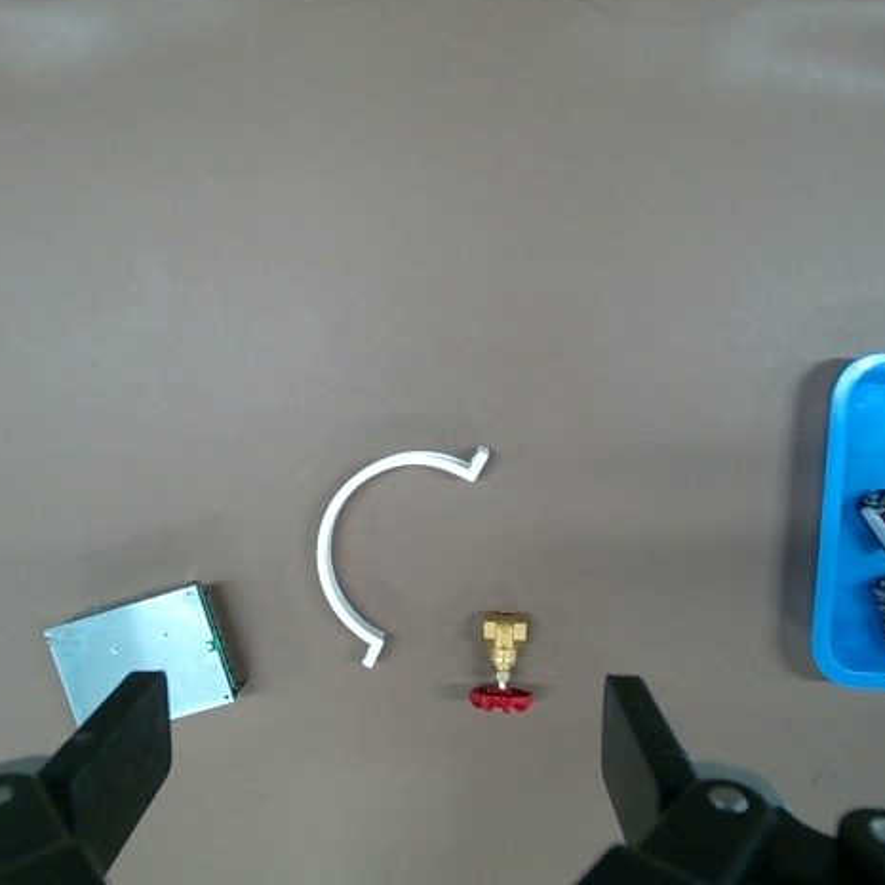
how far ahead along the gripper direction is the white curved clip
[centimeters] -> 41.9
